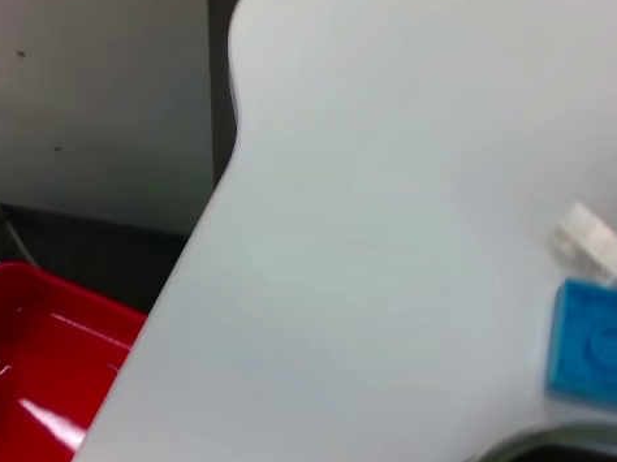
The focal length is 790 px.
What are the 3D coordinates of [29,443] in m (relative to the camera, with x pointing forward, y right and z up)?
(0.722, -0.259, -0.197)

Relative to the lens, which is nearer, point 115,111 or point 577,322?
point 577,322

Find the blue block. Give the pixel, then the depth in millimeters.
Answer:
(612, 348), 231 millimeters

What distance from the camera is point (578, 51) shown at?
286 mm

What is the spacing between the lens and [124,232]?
111.5 cm

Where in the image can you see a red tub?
[1,398]

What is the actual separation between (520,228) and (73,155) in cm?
75.3

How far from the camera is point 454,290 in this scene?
9.59 inches

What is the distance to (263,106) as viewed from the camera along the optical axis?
0.880ft

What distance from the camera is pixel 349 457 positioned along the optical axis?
220 millimetres

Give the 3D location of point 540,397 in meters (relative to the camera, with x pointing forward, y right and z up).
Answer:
(0.231, 0.067, -0.048)

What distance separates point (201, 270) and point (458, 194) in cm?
8.7

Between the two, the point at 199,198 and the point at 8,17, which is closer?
the point at 8,17

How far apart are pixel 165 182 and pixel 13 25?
0.276 metres

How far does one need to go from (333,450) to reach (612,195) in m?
0.124

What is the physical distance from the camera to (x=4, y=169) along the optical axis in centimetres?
98.0

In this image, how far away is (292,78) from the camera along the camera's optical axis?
0.274 metres

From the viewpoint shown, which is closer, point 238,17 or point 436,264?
point 436,264

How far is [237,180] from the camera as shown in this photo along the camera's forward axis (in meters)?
0.256
